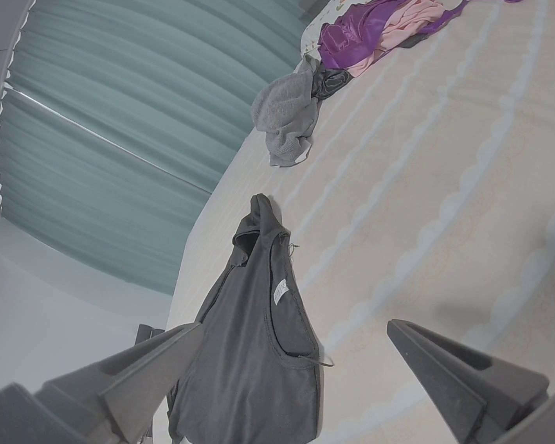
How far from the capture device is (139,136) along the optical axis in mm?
1334

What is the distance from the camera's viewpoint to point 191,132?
141.0 centimetres

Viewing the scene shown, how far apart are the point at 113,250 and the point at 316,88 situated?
8.052 feet

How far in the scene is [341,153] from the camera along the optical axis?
0.909 feet

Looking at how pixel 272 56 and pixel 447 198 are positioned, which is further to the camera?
pixel 272 56

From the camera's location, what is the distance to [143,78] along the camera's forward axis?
3.640 feet

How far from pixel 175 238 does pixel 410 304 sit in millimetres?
2120

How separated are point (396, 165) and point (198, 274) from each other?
69.9 centimetres

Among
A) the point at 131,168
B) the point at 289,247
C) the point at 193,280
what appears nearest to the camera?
the point at 289,247

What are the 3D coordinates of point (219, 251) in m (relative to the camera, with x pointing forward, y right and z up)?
(0.579, -0.170, -0.085)

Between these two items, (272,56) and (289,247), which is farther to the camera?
(272,56)

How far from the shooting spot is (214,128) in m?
1.430

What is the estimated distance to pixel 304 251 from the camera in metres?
0.256

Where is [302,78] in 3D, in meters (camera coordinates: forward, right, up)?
(0.401, 0.053, 0.326)

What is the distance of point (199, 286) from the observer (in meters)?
0.625

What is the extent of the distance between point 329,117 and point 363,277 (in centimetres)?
32.0

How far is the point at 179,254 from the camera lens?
2056 millimetres

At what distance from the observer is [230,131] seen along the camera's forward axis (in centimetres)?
146.6

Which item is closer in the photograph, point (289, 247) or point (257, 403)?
point (257, 403)

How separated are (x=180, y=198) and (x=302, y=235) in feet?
5.544

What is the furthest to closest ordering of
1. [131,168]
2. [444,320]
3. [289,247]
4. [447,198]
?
1. [131,168]
2. [289,247]
3. [447,198]
4. [444,320]

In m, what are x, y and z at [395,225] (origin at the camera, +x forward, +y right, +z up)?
(0.162, 0.104, -0.003)

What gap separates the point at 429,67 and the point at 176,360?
37.0 cm
